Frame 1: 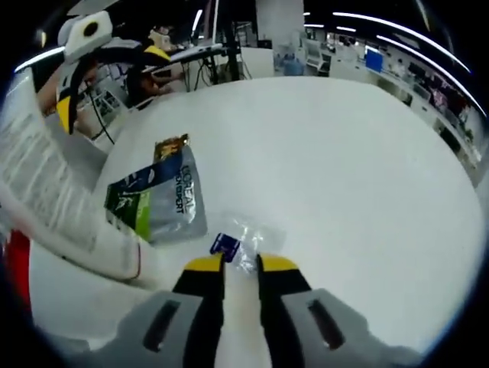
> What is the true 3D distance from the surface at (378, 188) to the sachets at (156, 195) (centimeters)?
27.2 cm
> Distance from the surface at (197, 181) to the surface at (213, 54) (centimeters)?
49.6 cm
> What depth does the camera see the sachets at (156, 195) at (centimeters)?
16.9 cm
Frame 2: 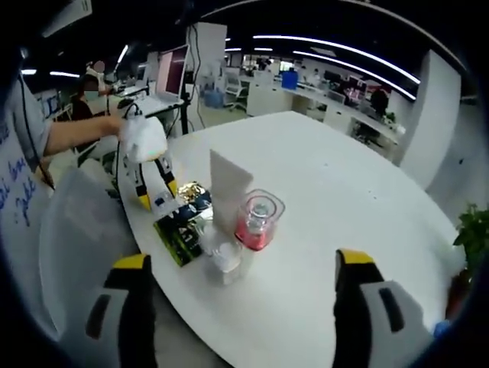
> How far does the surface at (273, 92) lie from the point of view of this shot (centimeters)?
240.8 cm
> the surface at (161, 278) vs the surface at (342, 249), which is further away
the surface at (342, 249)
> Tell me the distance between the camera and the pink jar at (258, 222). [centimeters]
14.2 cm
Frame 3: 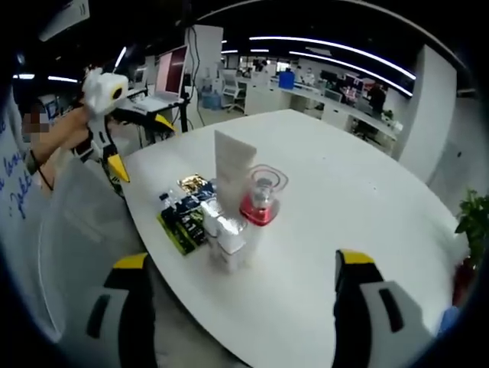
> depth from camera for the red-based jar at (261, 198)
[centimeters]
15.3 cm
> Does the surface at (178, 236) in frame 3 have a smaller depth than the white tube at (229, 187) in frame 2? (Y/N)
N
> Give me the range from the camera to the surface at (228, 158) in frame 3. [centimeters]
17.3 cm
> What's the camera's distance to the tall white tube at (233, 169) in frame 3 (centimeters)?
17.3 cm
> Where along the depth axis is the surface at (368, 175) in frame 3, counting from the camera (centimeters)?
47.9 cm
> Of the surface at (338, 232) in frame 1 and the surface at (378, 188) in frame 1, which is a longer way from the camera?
the surface at (378, 188) in frame 1
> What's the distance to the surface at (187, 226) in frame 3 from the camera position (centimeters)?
28.1 cm
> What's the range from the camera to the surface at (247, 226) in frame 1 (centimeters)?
14.0 cm
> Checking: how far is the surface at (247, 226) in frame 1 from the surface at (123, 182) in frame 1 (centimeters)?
19.0 cm
